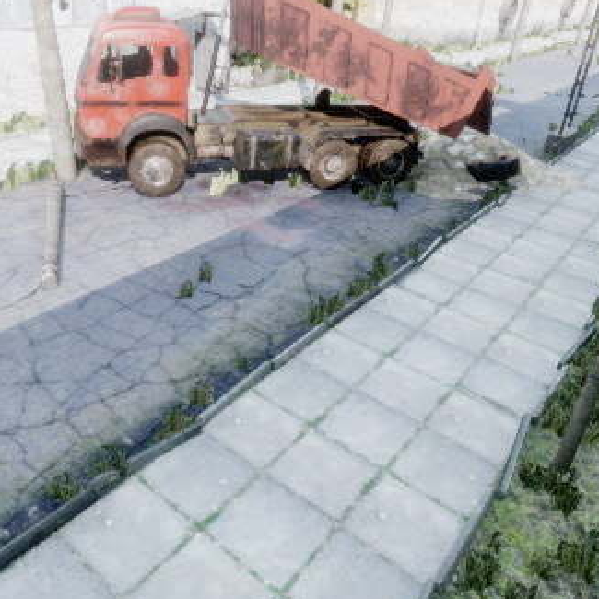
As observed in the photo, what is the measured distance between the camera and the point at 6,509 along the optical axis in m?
5.93

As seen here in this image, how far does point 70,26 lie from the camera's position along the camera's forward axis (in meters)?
18.0

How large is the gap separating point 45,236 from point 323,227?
575 centimetres

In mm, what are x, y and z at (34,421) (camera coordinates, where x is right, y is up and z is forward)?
(-3227, -1445, 6982)

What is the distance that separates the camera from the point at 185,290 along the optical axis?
9609 mm

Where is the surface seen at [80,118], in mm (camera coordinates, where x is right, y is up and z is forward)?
(-4631, 3820, 11647)

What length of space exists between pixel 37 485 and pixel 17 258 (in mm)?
5338

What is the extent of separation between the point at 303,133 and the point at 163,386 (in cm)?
863

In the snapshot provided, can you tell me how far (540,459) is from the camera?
763 cm

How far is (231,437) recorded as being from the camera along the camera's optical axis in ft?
23.7

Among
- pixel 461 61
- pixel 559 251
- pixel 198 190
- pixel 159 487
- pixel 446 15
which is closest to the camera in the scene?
pixel 159 487

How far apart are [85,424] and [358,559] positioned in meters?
3.42

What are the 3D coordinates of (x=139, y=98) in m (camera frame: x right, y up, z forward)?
(-3.42, 4.29, 11.85)

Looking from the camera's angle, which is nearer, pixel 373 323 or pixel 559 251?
pixel 373 323

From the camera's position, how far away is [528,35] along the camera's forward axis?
52187 millimetres

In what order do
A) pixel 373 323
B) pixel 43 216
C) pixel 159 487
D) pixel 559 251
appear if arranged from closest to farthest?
pixel 159 487, pixel 373 323, pixel 43 216, pixel 559 251

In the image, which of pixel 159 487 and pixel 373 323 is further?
pixel 373 323

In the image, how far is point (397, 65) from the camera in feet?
43.9

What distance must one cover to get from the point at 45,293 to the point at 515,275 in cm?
860

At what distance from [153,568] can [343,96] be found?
21525 mm

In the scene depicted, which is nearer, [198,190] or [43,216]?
[43,216]

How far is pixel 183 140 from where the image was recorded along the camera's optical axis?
1260 centimetres

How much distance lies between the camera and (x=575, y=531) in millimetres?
6789
